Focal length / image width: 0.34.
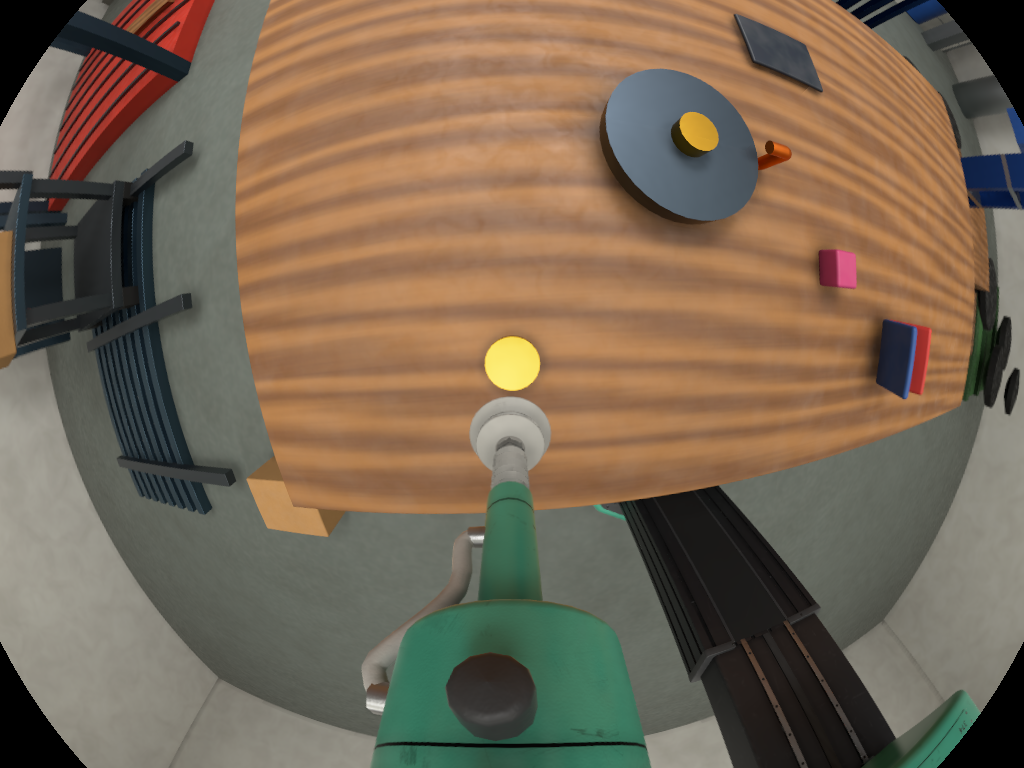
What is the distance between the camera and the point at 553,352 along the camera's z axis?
356mm

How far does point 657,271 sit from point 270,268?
1.461ft

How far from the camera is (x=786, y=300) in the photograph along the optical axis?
332 mm

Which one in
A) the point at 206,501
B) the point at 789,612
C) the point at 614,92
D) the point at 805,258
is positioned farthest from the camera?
the point at 206,501

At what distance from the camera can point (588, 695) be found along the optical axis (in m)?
0.038

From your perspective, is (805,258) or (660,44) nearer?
(660,44)

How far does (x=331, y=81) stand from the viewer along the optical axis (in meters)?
0.263

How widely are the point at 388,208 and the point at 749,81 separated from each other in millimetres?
496

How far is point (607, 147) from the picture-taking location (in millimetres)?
270

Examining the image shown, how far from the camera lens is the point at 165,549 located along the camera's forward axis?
1.630 m

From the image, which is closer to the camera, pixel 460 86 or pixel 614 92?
pixel 614 92

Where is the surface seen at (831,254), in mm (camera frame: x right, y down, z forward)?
(410, -166, 285)

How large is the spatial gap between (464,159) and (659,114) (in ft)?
0.676

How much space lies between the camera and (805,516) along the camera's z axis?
1.401 meters

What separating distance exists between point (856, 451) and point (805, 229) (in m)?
2.024

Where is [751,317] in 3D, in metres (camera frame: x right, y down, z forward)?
(0.287, -0.080, 0.340)

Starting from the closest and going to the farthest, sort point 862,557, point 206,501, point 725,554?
1. point 725,554
2. point 206,501
3. point 862,557

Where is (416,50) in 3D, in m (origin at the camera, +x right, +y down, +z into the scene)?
(-0.111, -0.388, 0.257)

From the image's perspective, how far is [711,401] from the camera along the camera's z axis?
36.9 cm

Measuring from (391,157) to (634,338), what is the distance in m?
0.328

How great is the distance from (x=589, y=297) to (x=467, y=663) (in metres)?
0.341

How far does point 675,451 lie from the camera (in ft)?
1.271

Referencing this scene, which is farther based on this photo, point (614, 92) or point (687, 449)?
point (687, 449)
